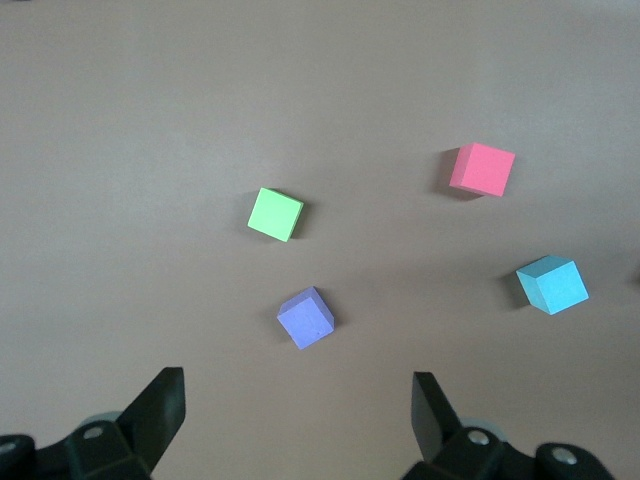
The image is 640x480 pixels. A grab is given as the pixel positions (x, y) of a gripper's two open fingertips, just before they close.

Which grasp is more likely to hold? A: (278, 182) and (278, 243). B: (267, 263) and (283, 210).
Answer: A

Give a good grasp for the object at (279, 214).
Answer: [[251, 202], [303, 224]]

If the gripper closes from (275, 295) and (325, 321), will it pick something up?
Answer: No

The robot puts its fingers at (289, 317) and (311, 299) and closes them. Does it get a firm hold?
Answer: No

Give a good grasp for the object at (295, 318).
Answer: [[282, 329], [329, 300]]

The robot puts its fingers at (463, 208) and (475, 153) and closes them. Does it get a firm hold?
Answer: No

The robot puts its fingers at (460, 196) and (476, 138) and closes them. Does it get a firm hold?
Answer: Yes

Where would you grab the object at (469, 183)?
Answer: [[472, 198], [484, 143]]

